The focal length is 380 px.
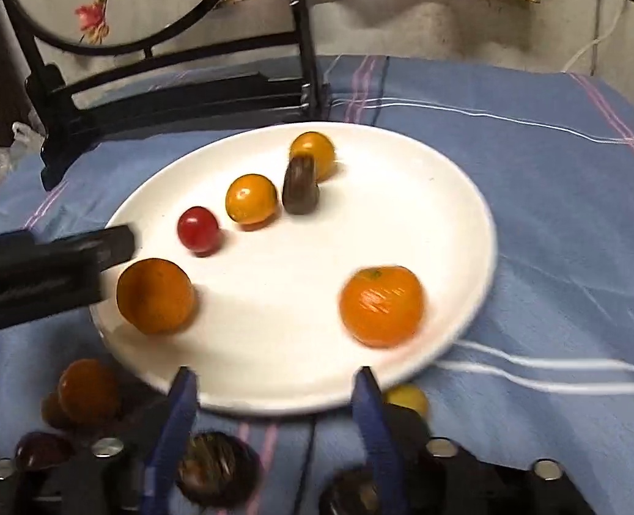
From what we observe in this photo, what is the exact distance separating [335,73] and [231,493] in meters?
0.491

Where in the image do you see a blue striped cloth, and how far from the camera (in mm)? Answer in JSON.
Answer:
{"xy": [550, 207], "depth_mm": 259}

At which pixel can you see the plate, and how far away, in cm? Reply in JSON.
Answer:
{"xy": [452, 207], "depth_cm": 23.5}

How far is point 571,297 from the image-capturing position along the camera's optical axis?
0.197m

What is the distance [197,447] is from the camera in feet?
0.464

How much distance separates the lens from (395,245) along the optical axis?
0.786 feet

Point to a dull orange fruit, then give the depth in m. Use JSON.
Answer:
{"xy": [156, 295], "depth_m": 0.184}

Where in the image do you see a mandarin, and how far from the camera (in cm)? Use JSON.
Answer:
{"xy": [382, 306], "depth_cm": 17.0}

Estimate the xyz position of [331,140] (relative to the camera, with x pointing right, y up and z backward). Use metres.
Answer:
(0.012, 0.092, -0.289)

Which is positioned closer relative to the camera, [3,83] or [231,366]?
[231,366]

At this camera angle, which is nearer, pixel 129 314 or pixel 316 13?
pixel 129 314

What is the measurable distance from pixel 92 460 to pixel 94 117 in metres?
0.468

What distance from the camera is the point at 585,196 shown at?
26.3 cm

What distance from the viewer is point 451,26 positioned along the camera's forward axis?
81.4 cm

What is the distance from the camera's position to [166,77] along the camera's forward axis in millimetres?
569

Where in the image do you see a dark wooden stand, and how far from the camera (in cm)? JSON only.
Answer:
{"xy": [177, 103], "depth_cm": 37.8}

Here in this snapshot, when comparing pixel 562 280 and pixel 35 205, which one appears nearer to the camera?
pixel 562 280

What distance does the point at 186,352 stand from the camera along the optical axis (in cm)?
19.1

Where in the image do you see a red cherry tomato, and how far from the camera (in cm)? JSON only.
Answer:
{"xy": [197, 230], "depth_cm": 23.4}

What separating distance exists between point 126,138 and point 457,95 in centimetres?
41.6

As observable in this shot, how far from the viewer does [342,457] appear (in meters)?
0.155

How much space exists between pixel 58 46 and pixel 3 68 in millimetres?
1276

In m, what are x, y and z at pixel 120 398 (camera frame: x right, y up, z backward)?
(-0.104, -0.075, -0.171)
